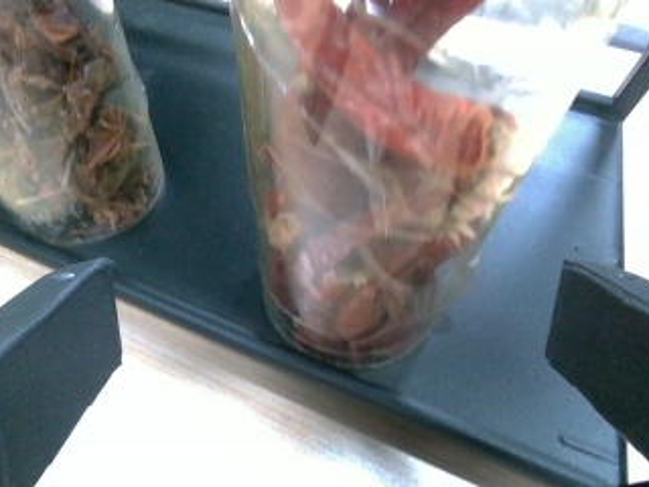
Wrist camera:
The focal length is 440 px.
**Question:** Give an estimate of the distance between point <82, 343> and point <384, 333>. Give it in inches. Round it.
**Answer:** 3 in.

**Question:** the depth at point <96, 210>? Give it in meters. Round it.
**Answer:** 0.16 m.

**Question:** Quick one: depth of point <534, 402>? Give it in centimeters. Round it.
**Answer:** 14 cm.

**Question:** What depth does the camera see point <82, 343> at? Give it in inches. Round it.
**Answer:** 3 in.

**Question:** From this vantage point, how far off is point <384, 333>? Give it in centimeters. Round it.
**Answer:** 13 cm.

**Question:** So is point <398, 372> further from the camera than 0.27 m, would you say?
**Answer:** No.

